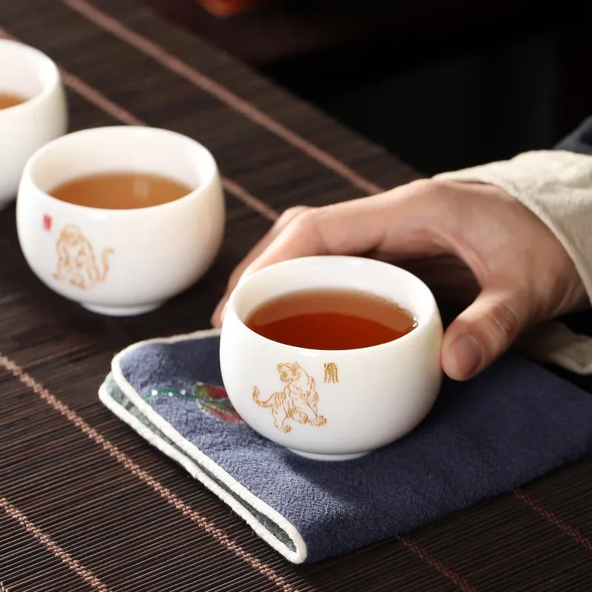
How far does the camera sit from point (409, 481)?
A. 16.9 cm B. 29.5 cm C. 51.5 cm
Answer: C.
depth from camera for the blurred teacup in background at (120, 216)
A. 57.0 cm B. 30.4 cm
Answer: A.
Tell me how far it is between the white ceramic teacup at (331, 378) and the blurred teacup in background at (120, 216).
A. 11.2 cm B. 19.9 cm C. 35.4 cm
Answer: A.
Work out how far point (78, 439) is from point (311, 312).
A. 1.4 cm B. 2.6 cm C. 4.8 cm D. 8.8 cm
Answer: D.
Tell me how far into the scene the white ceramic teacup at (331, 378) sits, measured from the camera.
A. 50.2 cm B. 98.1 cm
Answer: A.
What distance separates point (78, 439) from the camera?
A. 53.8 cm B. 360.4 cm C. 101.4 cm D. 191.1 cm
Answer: A.
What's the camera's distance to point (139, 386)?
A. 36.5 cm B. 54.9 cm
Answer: B.
